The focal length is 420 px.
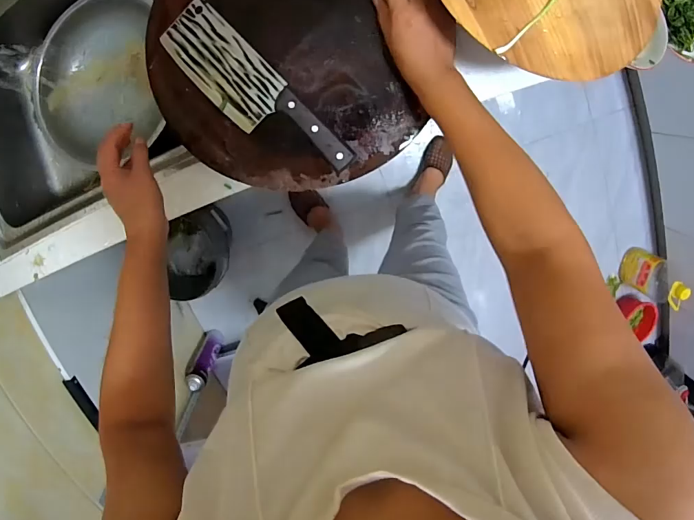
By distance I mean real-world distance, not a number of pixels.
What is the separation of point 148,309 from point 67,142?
474mm

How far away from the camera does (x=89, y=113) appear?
2.004 ft

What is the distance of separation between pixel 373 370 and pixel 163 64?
0.428 metres

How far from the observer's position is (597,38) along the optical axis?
34.2 centimetres

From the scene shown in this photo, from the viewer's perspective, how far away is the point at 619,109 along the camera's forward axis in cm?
123.5

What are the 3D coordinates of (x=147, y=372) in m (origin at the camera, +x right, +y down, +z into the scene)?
(-0.195, 0.116, 0.374)

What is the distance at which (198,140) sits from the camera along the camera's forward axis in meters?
0.482

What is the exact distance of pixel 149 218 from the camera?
41.4 centimetres

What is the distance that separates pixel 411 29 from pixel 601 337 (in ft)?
1.125

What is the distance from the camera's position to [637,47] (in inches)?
13.45

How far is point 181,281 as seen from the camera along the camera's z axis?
126.9 cm

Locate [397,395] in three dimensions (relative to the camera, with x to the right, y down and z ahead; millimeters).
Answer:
(35, 101, 301)

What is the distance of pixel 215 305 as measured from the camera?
140.0cm

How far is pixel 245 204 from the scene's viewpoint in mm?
1291

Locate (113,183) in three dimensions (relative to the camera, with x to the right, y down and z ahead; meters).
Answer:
(-0.257, -0.074, 0.407)
